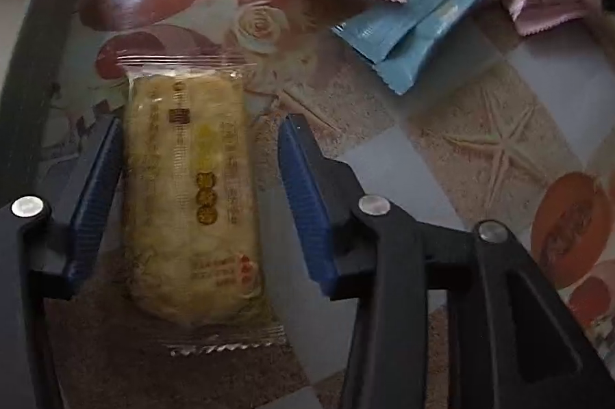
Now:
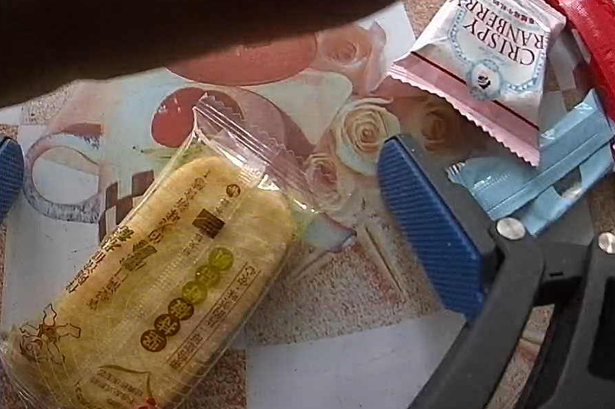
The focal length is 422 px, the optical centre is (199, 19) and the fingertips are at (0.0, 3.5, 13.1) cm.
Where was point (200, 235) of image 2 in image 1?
[179, 125]
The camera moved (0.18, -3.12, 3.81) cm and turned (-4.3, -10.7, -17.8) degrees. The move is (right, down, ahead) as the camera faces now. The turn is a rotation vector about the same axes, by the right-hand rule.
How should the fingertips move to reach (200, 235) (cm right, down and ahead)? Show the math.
Match in image 1: (179, 125)
Lens distortion: too large to triangulate
Depth by eye ≈ 8.7 cm
Right of the camera ≈ 0.0 cm
Down from the camera ≈ 4.9 cm
From the fingertips = (right, down, depth) - fingertips = (0.0, 4.9, 8.7) - (0.0, 3.5, 13.1) = (0.0, 1.4, -4.4) cm
Between the fingers? maybe
